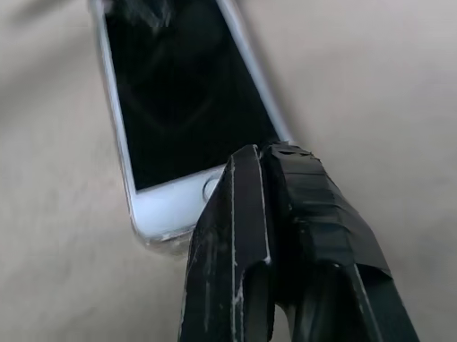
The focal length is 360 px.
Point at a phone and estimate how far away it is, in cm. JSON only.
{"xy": [196, 115], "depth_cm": 13.3}
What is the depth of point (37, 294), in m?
0.115
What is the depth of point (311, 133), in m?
0.133
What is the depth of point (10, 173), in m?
0.134
